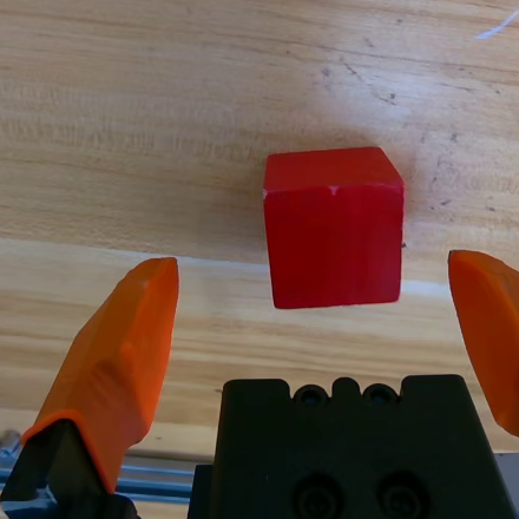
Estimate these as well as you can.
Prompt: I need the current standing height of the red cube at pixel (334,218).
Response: 4.1cm

